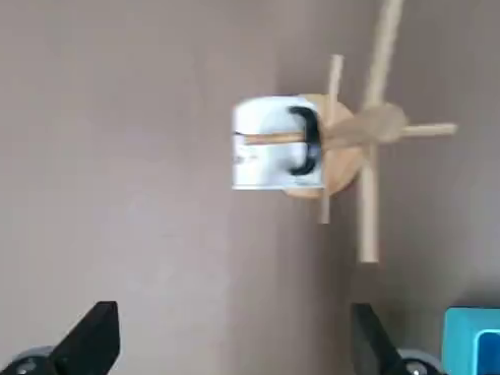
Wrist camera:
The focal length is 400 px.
For the fingers to point straight at the white mug located at (x=262, y=169), how much horizontal and vertical travel is needed?
Options: right 0.9 cm, up 3.6 cm | right 0.9 cm, down 3.6 cm
right 0.9 cm, up 3.6 cm
Does the TCP fall short of the white mug located at (x=262, y=169) after 9.5 cm along its heading?
Options: Yes | No
Yes
